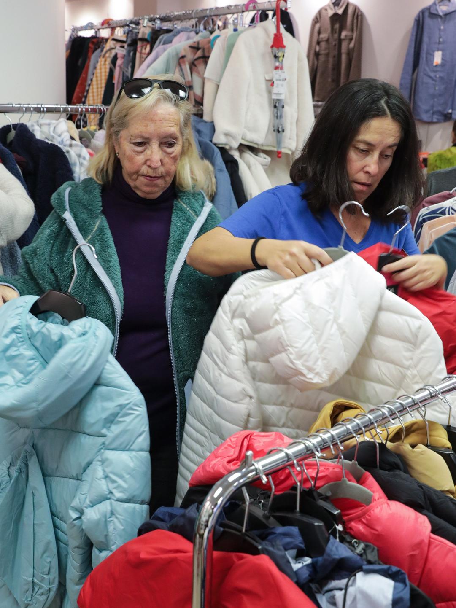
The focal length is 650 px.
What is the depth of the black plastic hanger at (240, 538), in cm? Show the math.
Edge pixels: (213, 541), (262, 547)
Actual size ≈ 6.1 cm
Apparent size = √((262 - 213)² + (547 - 541)²) = 49 px
Depth = focal length · actual size / apparent size = 650 · 6.1 / 49 = 80.9 cm
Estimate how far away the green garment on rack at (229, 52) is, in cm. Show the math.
Edge pixels: (242, 30), (221, 75)
Actual size ≈ 23.2 cm
Apparent size = √((242 - 221)² + (75 - 30)²) = 50 px
Depth = focal length · actual size / apparent size = 650 · 23.2 / 50 = 301.6 cm
